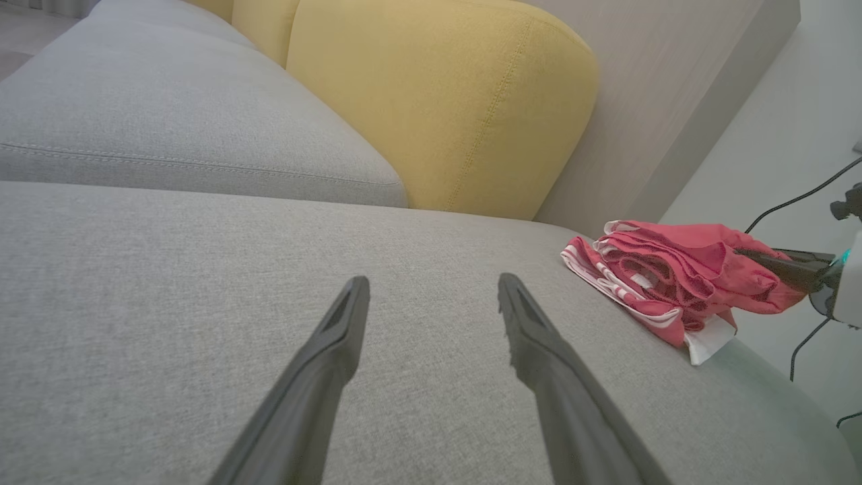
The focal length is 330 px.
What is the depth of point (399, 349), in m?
0.183
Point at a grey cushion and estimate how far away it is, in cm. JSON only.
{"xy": [169, 287], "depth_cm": 16.5}
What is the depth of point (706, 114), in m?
0.609
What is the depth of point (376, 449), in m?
0.134
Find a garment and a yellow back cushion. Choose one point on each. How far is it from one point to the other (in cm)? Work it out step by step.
Garment: at (669, 270), depth ≈ 32.7 cm
Yellow back cushion: at (459, 78), depth ≈ 56.6 cm
Difference in the image plane ≈ 37.5 cm
Depth difference = 56.6 - 32.7 = 23.9 cm
Distance = √(difference in the image plane² + depth difference²) = √(37.5² + 23.9²) = 44.5 cm
